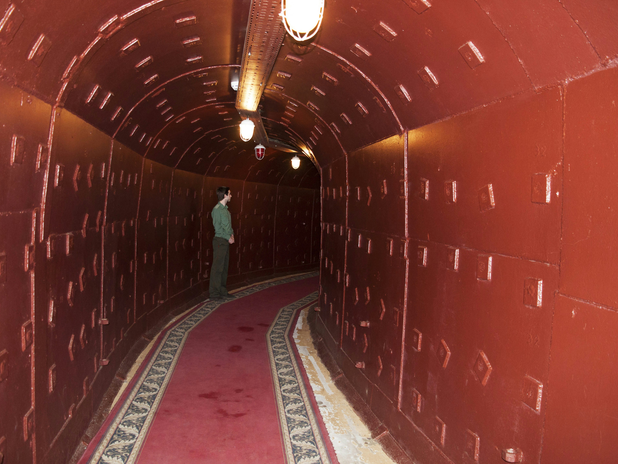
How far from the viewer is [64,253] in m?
3.66

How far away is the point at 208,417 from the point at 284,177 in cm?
937

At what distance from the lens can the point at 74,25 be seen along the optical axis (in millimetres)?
2743

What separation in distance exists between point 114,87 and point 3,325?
7.36 ft

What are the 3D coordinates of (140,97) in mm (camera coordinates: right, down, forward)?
(-1626, -1298, 4798)

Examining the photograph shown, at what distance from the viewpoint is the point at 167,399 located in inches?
197

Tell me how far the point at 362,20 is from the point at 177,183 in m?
5.87

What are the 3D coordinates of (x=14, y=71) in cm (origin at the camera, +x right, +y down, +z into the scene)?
(-145, -79, 244)

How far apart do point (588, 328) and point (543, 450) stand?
679 mm

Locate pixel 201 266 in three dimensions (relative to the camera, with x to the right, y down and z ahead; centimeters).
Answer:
(-224, 72, 1040)

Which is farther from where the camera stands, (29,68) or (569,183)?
(29,68)

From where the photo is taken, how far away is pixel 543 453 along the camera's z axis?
232 cm

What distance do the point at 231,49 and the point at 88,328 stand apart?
282 centimetres

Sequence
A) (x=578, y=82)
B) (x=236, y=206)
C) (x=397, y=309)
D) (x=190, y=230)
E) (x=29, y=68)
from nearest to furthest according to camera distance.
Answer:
(x=578, y=82), (x=29, y=68), (x=397, y=309), (x=190, y=230), (x=236, y=206)

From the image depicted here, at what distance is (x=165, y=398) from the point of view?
198 inches

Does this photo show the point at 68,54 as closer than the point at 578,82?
No

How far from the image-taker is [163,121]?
6164 millimetres

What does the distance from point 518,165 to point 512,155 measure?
0.09m

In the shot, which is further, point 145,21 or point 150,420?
point 150,420

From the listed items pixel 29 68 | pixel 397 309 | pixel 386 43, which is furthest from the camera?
pixel 397 309

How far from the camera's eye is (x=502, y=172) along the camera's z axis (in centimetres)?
269

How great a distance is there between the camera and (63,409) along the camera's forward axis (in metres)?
3.59

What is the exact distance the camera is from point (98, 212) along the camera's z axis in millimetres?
4627
